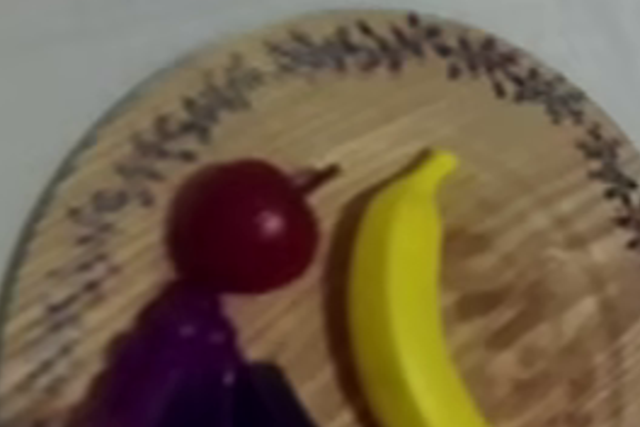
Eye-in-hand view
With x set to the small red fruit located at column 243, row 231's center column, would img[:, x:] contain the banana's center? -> Yes.
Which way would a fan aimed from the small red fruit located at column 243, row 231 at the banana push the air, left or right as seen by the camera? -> Right.
